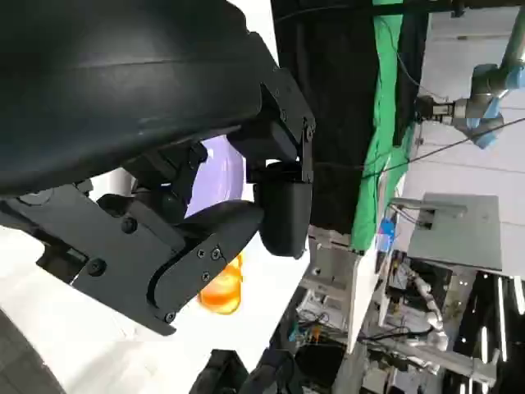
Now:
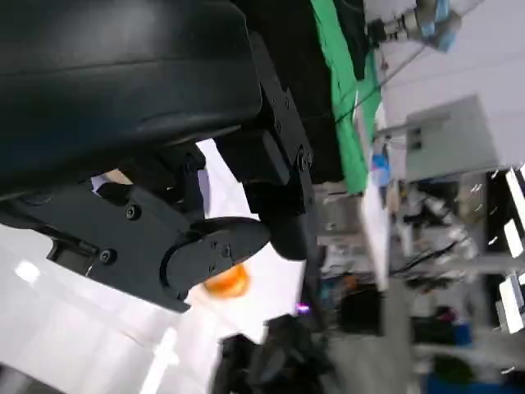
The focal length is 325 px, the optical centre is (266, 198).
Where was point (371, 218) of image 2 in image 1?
[361, 279]
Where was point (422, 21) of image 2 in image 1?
[470, 114]
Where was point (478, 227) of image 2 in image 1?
[452, 322]
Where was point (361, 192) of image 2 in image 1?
[363, 251]
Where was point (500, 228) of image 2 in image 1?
[479, 331]
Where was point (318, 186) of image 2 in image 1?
[324, 230]
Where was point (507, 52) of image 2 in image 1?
out of view
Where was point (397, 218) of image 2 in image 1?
[382, 286]
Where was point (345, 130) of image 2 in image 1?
[369, 187]
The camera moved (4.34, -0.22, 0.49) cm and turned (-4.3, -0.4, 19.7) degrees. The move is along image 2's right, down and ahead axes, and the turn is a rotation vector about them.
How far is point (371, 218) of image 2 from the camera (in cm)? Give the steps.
In image 1: (361, 279)
Lens distortion: small
Corrected for the turn = (361, 279) rotated by (4.3, 0.4, -19.7) degrees = (380, 218)
Disparity in x = 380 - 371 = 9 px, too small to triangulate
Estimated depth ≈ 133.7 cm
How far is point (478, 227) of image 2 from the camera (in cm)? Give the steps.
In image 1: (452, 322)
Lens distortion: small
Corrected for the turn = (452, 322) rotated by (4.3, 0.4, -19.7) degrees = (478, 227)
Disparity in x = 478 - 478 = 0 px, too small to triangulate
Estimated depth ≈ 450.2 cm
